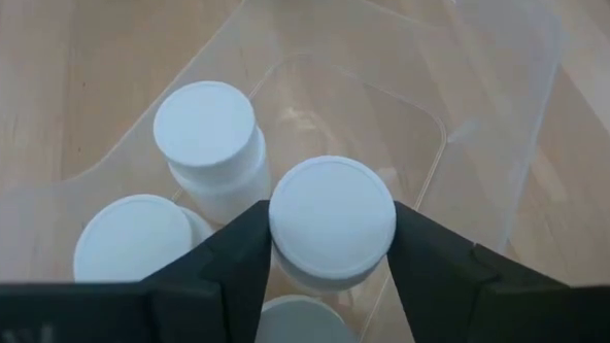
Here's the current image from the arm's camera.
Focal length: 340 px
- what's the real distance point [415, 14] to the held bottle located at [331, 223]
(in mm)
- 216 mm
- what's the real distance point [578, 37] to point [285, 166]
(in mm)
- 237 mm
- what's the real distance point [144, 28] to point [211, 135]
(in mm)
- 164 mm
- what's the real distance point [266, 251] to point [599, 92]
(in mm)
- 258 mm
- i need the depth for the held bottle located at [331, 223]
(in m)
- 0.094 m
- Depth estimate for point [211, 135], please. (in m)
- 0.118 m
